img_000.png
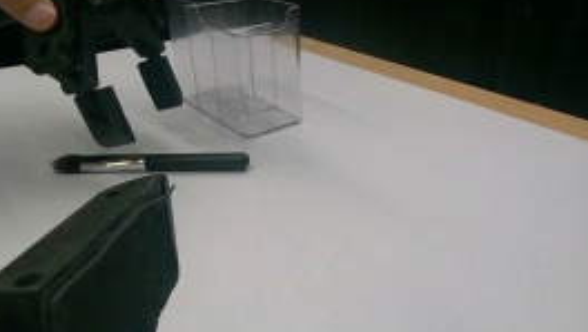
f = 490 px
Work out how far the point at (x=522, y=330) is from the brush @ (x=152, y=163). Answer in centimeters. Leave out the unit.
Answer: 26.6
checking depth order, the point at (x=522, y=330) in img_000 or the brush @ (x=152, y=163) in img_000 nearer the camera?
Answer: point at (x=522, y=330) in img_000
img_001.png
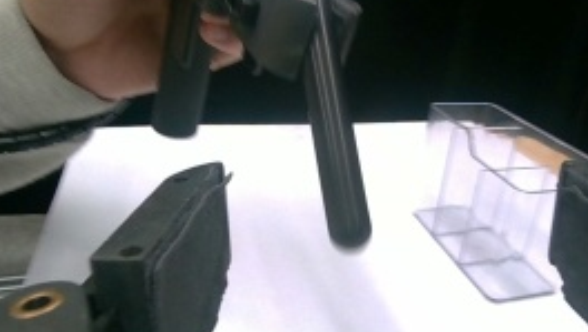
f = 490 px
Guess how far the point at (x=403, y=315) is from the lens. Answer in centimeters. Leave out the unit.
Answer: 30.2
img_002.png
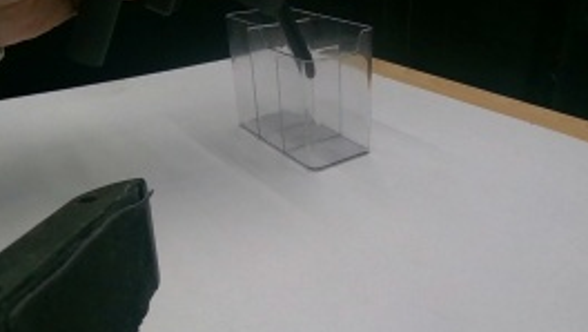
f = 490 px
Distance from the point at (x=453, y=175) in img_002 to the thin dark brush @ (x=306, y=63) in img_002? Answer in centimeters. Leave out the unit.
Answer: 13.6
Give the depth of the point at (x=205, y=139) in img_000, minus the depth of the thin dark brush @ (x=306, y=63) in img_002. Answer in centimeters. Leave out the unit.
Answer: 7.7
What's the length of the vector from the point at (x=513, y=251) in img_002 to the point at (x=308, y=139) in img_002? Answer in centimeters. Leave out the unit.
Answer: 16.4
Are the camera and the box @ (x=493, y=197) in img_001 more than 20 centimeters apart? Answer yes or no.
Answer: Yes.
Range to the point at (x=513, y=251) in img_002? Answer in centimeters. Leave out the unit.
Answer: 26.8
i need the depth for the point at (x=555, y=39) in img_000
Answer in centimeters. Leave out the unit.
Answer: 185.3
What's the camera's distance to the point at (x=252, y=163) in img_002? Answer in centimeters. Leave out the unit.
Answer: 38.9
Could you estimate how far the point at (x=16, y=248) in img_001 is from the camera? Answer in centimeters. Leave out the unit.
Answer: 154.3
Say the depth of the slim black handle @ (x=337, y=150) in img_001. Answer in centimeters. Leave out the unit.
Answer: 13.2
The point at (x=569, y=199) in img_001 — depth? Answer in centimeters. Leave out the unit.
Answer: 9.1
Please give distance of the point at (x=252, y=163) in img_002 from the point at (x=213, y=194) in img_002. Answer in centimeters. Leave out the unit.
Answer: 5.3
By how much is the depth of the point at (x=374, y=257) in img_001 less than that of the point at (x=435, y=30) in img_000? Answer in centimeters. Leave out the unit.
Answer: 125.9
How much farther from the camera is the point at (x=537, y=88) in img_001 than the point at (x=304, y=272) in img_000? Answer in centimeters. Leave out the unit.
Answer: 114.6
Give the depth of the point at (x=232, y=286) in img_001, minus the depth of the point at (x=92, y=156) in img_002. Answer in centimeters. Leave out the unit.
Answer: -9.3
